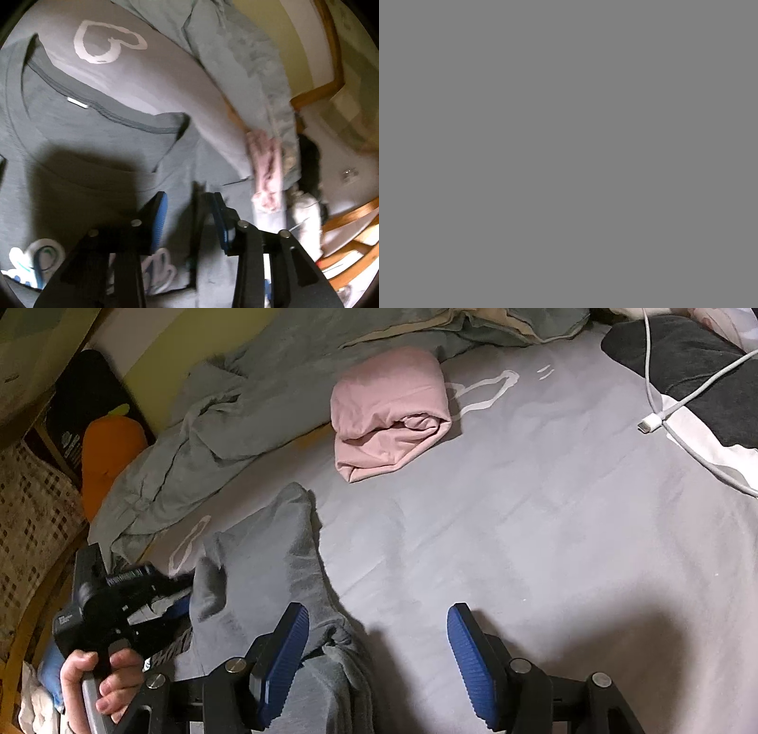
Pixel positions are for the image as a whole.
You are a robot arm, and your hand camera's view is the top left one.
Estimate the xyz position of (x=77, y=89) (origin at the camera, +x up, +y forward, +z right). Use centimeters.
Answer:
(5.6, 8.4, -9.1)

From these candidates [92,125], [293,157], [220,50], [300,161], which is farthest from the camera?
[300,161]

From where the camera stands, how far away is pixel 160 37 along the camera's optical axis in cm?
22.4

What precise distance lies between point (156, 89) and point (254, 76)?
32.6 centimetres

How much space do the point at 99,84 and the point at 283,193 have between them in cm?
73.3

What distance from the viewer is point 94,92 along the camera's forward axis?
9.6 centimetres

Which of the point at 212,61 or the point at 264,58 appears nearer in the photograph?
the point at 212,61

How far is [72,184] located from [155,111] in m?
0.112

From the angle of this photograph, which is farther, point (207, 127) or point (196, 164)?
point (207, 127)

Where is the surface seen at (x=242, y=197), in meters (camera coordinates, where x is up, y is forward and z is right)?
(-0.058, 0.196, 0.078)

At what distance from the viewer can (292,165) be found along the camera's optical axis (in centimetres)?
46.5

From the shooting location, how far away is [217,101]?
0.299 meters

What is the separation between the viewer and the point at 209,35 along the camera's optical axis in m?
0.242

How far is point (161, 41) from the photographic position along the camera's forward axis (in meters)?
0.218

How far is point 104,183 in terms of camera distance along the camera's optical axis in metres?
0.084

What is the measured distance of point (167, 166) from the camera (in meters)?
0.129

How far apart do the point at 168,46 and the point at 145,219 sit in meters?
0.303
